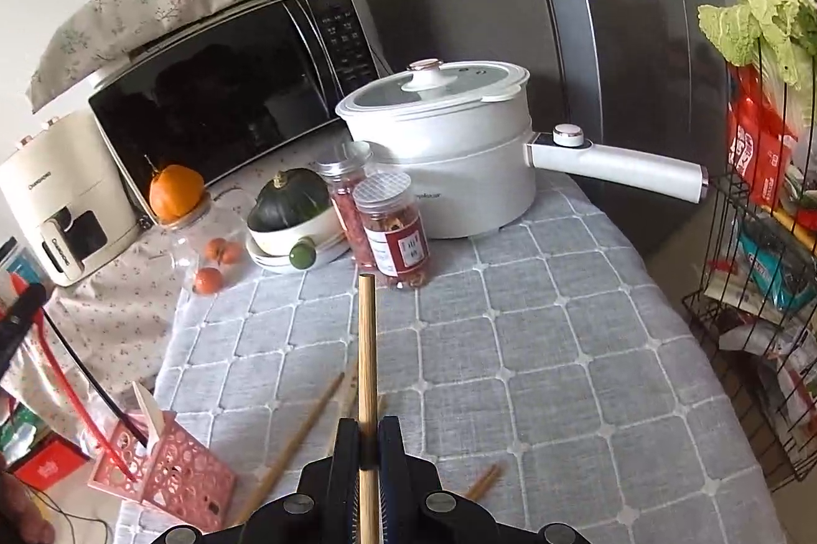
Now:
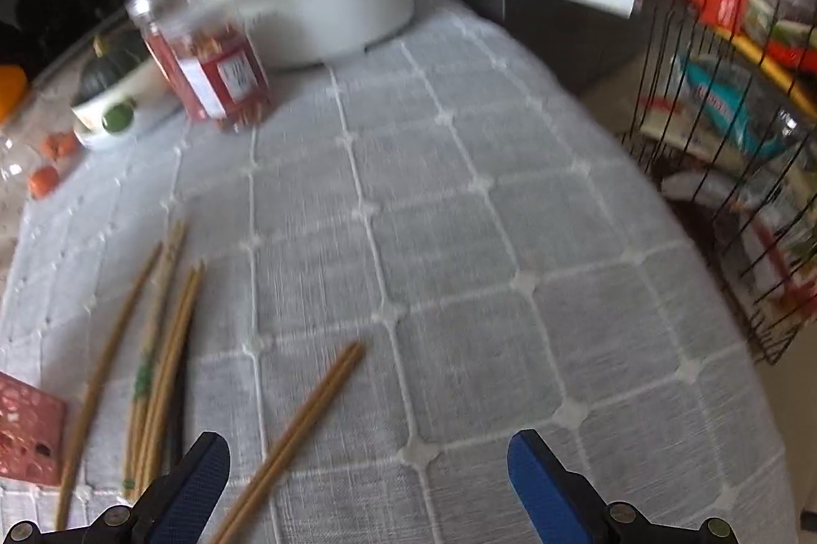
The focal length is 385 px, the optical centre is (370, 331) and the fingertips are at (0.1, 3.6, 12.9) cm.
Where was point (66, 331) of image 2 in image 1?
[241, 419]
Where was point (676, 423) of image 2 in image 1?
[698, 522]
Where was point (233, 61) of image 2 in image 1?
[410, 237]
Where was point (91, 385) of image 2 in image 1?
[273, 468]
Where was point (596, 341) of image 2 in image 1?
[649, 469]
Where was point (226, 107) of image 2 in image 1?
[398, 270]
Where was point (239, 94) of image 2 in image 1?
[410, 263]
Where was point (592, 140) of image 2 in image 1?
[664, 319]
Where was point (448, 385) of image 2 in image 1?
[552, 495]
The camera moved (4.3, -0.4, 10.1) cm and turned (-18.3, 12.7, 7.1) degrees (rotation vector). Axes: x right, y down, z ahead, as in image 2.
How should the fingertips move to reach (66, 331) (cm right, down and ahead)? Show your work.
Same point in image 1: (241, 419)
Lens distortion: too large to triangulate
Depth ≈ 23.4 cm
Right of the camera ≈ -24.1 cm
Down from the camera ≈ 0.0 cm
From the fingertips = (right, down, depth) − fingertips = (-24.1, 0.0, 23.4) − (0.1, 3.6, 12.9) = (-24.2, -3.6, 10.5) cm
If I closed now, would that point be between the fingertips? no
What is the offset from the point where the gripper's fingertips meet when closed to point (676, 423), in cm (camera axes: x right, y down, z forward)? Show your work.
Same point in image 1: (698, 522)
Lens distortion: too large to triangulate
Depth ≈ 13.7 cm
Right of the camera ≈ 14.6 cm
Down from the camera ≈ 4.4 cm
From the fingertips = (right, down, depth) − fingertips = (14.6, 4.4, 13.7) − (0.1, 3.6, 12.9) = (14.5, 0.8, 0.8) cm
If I closed now, would that point be between the fingertips? no
